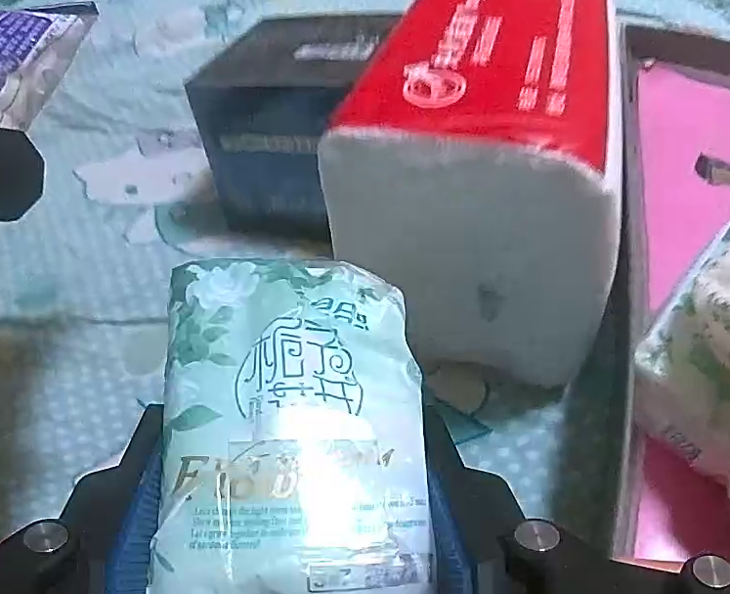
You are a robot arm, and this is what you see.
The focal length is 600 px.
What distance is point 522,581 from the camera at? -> 76 millimeters from the camera.
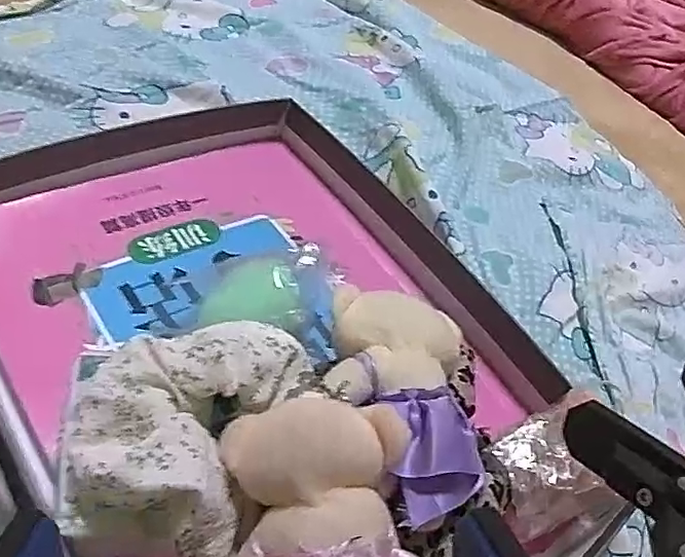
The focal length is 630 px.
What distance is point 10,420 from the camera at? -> 225 millimeters from the camera.
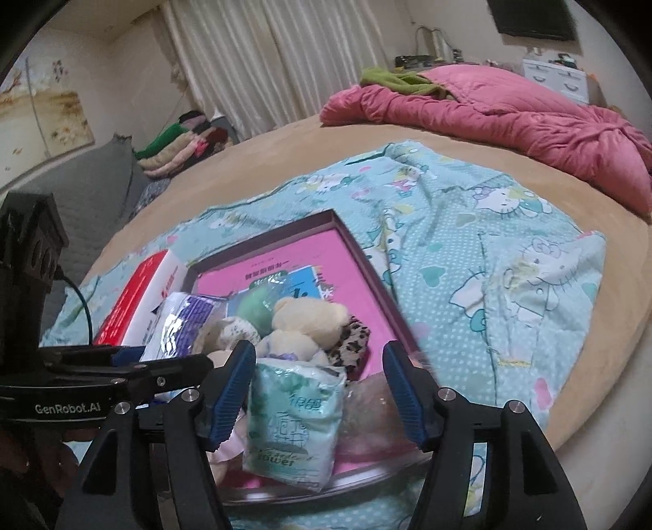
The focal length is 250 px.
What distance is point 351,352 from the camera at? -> 174 millimeters from the camera.
